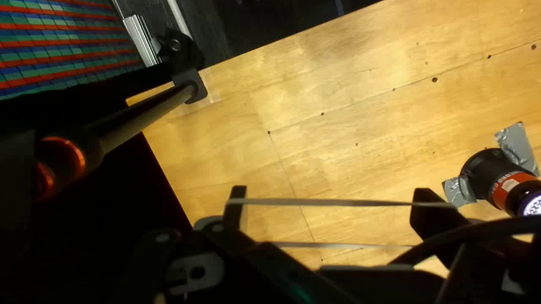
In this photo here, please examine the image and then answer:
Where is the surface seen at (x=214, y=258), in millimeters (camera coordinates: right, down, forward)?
(-20, 37, 108)

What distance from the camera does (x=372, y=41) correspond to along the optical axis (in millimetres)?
513

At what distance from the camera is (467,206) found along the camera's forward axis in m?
0.608

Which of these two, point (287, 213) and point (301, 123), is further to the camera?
point (287, 213)

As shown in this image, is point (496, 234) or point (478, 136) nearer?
point (496, 234)

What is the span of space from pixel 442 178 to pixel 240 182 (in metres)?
0.385

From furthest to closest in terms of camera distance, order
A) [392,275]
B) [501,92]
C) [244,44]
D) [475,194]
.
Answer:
[244,44] → [475,194] → [501,92] → [392,275]

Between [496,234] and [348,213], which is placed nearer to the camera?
[496,234]

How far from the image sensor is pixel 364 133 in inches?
22.18

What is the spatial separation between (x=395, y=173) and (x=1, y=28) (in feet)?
2.816

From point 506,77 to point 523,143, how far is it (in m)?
0.128

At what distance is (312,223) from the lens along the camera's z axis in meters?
0.633

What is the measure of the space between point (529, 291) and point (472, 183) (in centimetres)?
54.9

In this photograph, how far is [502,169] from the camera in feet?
1.749

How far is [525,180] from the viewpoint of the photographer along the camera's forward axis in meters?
0.493

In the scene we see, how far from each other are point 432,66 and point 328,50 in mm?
176

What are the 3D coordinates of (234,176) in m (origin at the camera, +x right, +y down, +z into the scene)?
(-0.074, 0.045, 0.609)

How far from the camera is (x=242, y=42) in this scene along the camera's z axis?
1.263 metres

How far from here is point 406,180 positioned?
59.0cm

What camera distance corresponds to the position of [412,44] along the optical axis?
51.2 centimetres

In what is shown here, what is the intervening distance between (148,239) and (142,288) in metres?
0.023

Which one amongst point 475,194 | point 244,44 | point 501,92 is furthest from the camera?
point 244,44

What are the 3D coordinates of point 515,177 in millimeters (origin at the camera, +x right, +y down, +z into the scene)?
(397, 39, 508)
